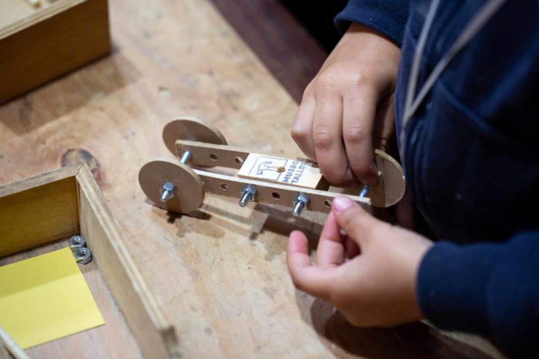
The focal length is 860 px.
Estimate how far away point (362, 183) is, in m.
0.549
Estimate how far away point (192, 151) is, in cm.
58.4
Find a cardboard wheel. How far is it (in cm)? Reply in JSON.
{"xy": [191, 132], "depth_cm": 59.2}
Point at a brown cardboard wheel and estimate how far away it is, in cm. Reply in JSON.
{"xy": [177, 178], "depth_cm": 55.8}
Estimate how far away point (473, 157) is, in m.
0.461
